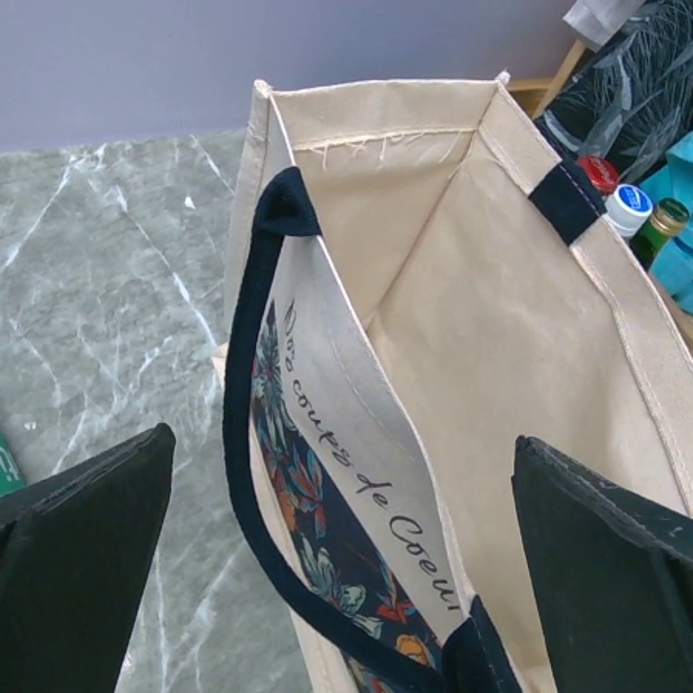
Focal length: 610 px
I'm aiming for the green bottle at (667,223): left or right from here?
Right
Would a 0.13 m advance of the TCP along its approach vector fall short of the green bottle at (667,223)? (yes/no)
Yes
